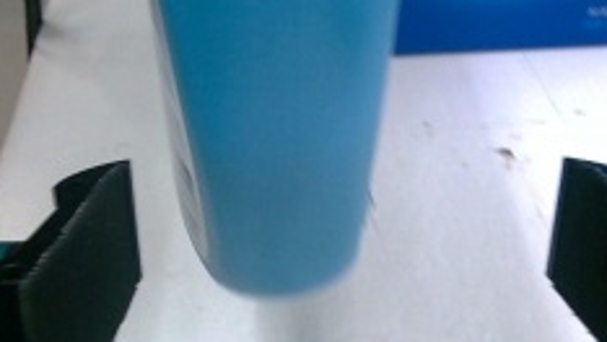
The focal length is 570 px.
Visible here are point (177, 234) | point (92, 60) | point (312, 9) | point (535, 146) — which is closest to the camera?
point (312, 9)

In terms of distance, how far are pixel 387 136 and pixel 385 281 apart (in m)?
0.086

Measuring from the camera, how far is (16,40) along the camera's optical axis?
1326mm

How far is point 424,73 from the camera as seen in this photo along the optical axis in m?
0.333

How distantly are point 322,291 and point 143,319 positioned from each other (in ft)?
0.246

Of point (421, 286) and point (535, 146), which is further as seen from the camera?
point (535, 146)

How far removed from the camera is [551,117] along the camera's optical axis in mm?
314

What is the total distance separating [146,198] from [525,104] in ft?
0.696

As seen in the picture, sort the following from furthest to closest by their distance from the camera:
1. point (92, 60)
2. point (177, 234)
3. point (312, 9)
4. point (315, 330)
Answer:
point (92, 60), point (177, 234), point (315, 330), point (312, 9)

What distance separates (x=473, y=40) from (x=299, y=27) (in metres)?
0.271

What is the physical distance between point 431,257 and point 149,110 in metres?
0.167

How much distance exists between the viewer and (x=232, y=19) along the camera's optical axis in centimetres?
9.0

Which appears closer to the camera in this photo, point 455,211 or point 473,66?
point 455,211

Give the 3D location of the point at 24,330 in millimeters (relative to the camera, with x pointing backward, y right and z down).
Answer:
(-65, -33, 19)

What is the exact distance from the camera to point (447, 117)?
310mm

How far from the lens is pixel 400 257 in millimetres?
253

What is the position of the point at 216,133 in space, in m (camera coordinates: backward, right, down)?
(-0.107, -0.017, -0.007)

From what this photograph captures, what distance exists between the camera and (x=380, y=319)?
23.5cm

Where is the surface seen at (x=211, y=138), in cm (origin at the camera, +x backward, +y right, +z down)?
(-10.8, -1.8, -0.6)

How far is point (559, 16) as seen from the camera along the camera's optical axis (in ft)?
1.087

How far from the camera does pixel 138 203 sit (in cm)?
26.6

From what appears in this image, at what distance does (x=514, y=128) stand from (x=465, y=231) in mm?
78

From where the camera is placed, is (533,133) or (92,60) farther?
(92,60)
